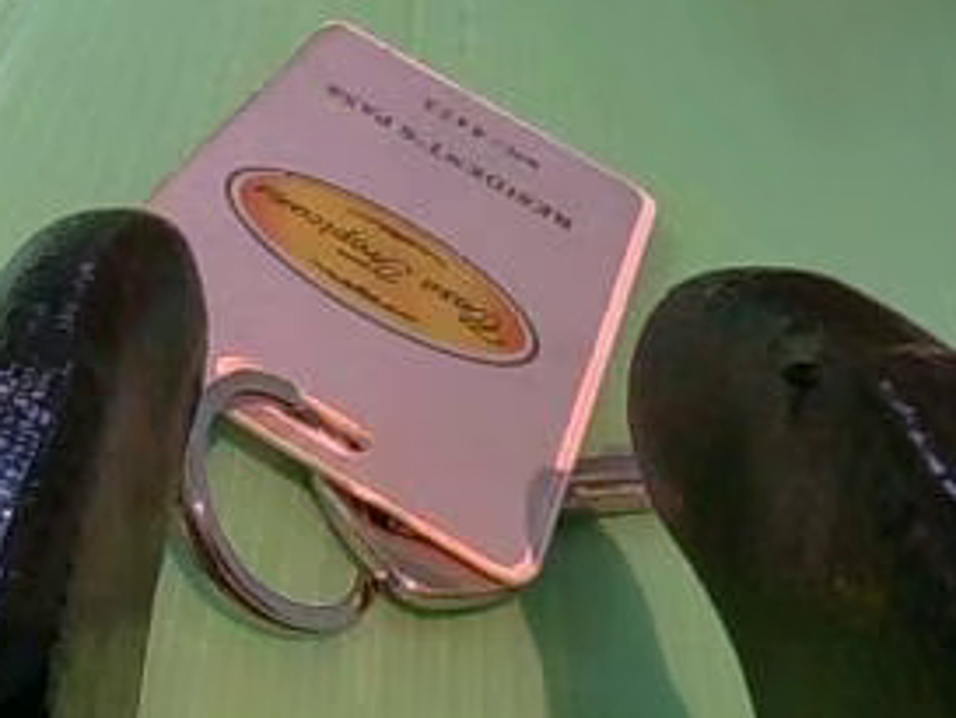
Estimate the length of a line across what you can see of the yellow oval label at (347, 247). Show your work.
Physical size ≈ 4.0 cm
Edge pixels: (227, 182), (533, 347)
Size in the image = √((533 - 227)² + (347 - 182)²) = 348 px
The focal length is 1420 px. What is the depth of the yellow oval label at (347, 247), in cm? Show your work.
Depth = focal length · physical size / size in the image = 1420 · 4.0 / 348 = 16.3 cm
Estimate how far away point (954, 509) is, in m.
0.067
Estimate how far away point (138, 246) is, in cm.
10.1
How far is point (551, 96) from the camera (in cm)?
23.5
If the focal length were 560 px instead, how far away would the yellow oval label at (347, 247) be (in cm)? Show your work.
Depth = focal length · physical size / size in the image = 560 · 4.0 / 348 = 6.4 cm
